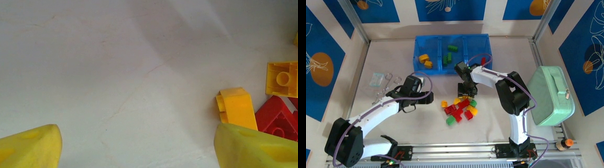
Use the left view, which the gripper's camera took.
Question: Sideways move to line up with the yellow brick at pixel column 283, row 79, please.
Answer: right by 13.3 cm

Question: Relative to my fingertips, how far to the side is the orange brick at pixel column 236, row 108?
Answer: right by 7.8 cm

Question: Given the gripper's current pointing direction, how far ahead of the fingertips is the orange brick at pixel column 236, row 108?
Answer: 5.8 cm

